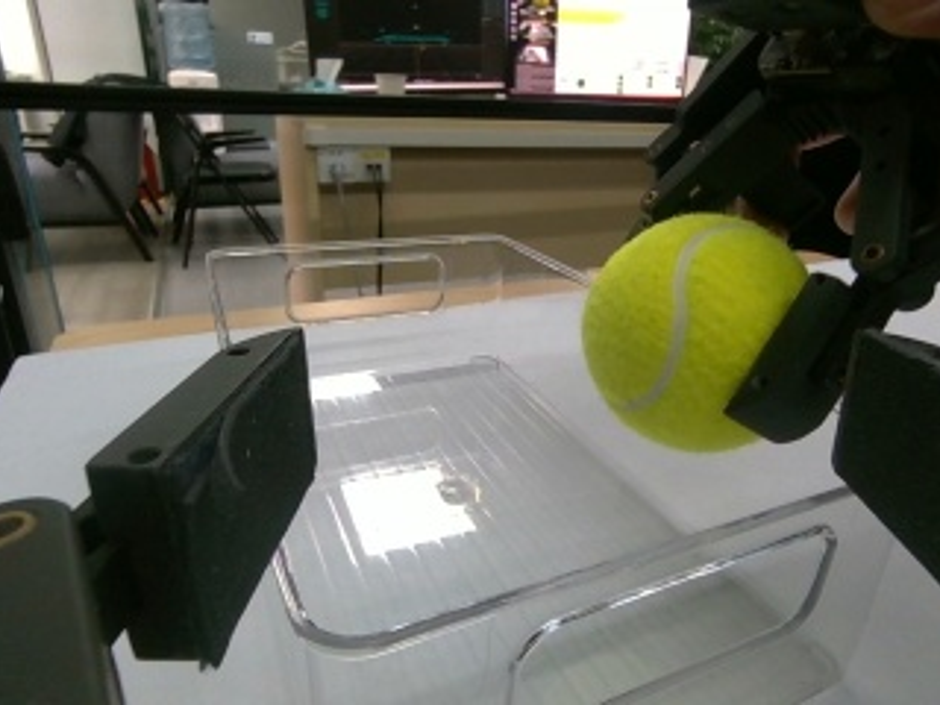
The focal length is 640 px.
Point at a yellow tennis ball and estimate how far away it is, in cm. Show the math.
Location: (685, 351)
Endpoints: (649, 438), (718, 216)
Apparent span = √((718 − 649)² + (438 − 216)²) = 232 px
True span ≈ 6.1 cm
Distance from the camera = focal length × true span / apparent span = 640 × 6.1 / 232 = 16.8 cm
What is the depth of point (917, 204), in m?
0.15
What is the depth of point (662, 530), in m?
0.26
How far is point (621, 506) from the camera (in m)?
0.28
